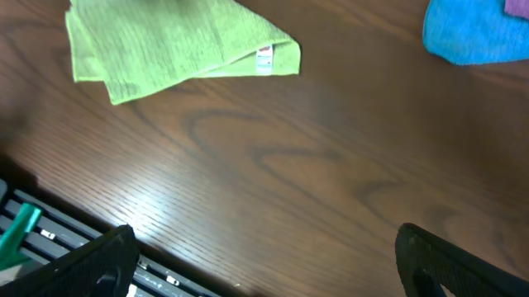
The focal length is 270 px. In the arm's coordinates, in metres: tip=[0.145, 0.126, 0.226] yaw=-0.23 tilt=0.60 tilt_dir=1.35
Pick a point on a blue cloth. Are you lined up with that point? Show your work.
Blue cloth: at (473, 34)
Going straight down, the gripper lands at: (264, 208)
Offset right in the picture ≈ 0.277 m
Offset up in the picture ≈ 0.229 m
Picture right, in the arm's axes = (cos(yaw), sin(yaw)) = (cos(-0.23), sin(-0.23)) = (0.974, -0.228)
Picture up, in the arm's axes = (-sin(yaw), cos(yaw)) = (0.228, 0.974)
Move = offset right × picture right + offset up × picture up = 0.277 × (0.974, -0.228) + 0.229 × (0.228, 0.974) = (0.322, 0.160) m
Goal = tip + move = (0.145, 0.126) + (0.322, 0.160) = (0.467, 0.286) m
Distance to move = √(0.322² + 0.160²) = 0.360 m
Lined up (within 0.02 m)? 0.360 ≥ 0.02, so no
